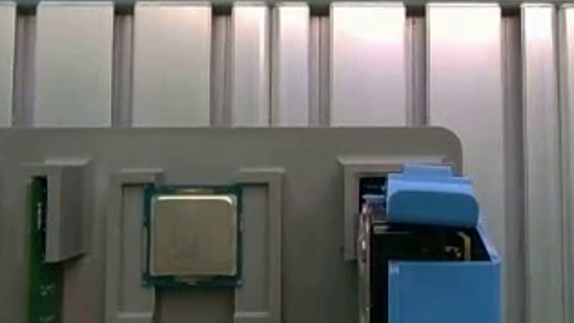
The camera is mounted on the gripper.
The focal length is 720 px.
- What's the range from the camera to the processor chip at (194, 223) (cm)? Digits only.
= 26.5
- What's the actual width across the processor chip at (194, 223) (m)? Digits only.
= 0.033
